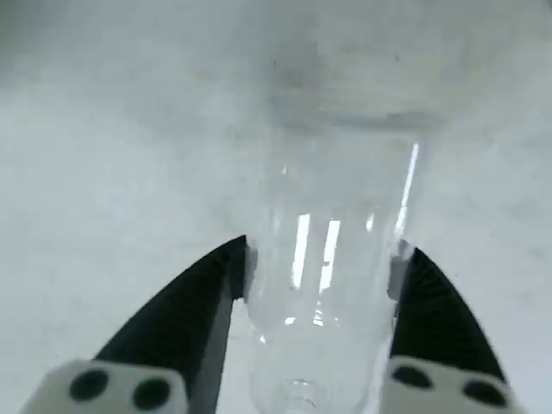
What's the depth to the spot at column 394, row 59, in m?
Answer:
0.139 m or so.
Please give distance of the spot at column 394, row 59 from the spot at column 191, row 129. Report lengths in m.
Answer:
0.078 m
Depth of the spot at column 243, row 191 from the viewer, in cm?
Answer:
The camera is 15.9 cm from the spot at column 243, row 191.
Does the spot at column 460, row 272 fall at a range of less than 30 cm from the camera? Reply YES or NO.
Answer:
YES.
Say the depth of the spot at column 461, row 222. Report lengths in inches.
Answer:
Approximately 6.8 in.
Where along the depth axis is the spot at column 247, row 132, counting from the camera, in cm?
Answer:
Somewhere near 14.8 cm.
